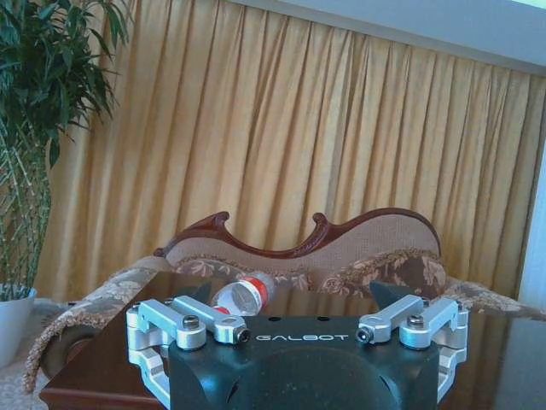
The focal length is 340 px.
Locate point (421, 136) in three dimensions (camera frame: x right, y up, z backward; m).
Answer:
(1.161, 0.575, -2.639)

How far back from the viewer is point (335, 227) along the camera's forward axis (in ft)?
6.58

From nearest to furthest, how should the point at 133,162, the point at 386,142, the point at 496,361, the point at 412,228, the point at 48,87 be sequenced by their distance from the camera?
the point at 496,361
the point at 48,87
the point at 412,228
the point at 133,162
the point at 386,142

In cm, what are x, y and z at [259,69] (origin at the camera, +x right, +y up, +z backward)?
(-10.5, 100.5, -241.5)

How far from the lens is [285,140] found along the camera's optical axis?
2.46m

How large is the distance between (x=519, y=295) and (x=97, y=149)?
10.082 feet

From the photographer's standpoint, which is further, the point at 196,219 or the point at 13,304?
the point at 196,219

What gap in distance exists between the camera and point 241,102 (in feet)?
7.89

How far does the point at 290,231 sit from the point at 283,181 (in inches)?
14.79

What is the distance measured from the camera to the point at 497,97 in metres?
2.72

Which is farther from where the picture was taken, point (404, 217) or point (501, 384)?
point (404, 217)

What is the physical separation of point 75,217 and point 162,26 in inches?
56.91

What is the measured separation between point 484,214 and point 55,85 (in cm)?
307.5

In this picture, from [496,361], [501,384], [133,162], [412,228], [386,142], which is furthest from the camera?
[386,142]

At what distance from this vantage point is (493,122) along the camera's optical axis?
106.72 inches

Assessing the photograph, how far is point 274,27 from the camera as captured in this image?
7.960 ft

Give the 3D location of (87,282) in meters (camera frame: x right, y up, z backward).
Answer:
(-1.292, -0.504, -2.310)

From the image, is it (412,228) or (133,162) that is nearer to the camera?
(412,228)

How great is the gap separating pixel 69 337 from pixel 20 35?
1.36 m

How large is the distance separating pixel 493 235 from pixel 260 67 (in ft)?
7.53

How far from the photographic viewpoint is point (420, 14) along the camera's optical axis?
205.9 cm

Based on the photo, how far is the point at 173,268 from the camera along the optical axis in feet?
5.36

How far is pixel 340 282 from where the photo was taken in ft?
5.63
